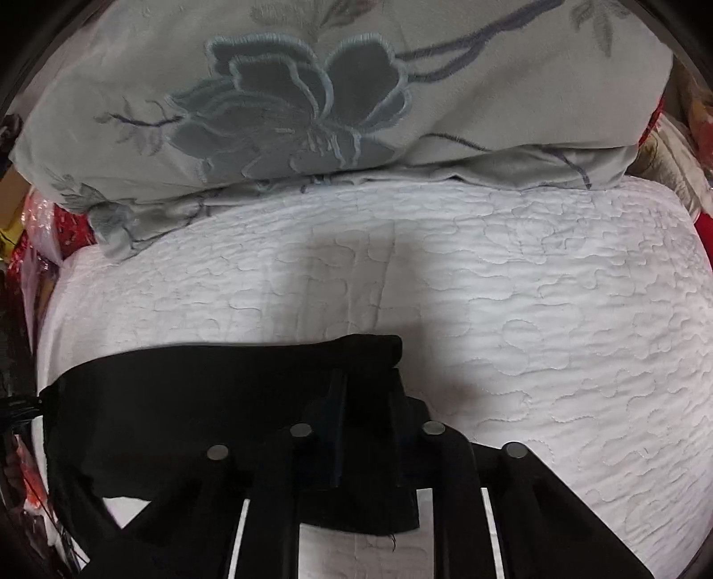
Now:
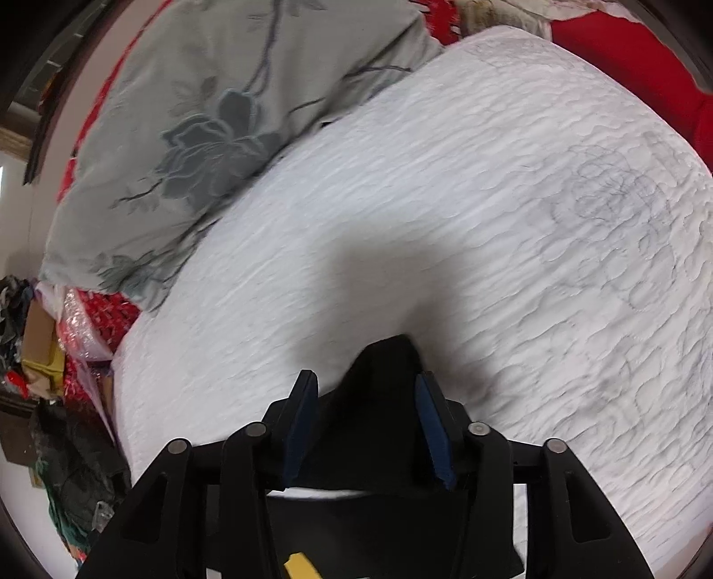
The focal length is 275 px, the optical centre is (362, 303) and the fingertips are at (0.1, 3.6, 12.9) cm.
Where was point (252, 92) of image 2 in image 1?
[411, 68]
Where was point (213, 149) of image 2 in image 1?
[284, 116]
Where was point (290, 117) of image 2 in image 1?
[424, 139]
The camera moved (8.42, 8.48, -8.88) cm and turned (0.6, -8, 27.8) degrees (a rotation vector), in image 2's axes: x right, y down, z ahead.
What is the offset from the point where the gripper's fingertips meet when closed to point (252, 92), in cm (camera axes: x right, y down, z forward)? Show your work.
Same point in image 1: (411, 68)
Lens distortion: too large to triangulate
Estimated depth ≈ 18.5 cm
Right of the camera ≈ -10.4 cm
Down from the camera ≈ -19.9 cm
Offset = (right, down, depth) - fingertips = (-10.4, -19.9, 18.5) - (0.1, 3.6, 12.9) = (-10.5, -23.5, 5.6) cm
Between the fingers? no
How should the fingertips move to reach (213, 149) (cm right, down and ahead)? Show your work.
Same point in image 1: (284, 116)
Lens distortion: too large to triangulate
Estimated depth ≈ 22.1 cm
Right of the camera ≈ -15.5 cm
Down from the camera ≈ -16.1 cm
Offset = (right, down, depth) - fingertips = (-15.5, -16.1, 22.1) - (0.1, 3.6, 12.9) = (-15.6, -19.7, 9.2) cm
Between the fingers? no
